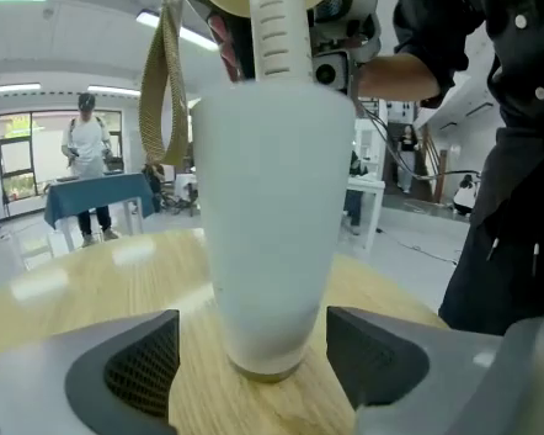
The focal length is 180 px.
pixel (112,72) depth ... 232 centimeters
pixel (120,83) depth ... 269 centimeters
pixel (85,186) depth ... 105 centimeters
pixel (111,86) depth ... 265 centimeters
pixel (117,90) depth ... 282 centimeters
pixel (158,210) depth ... 325 centimeters
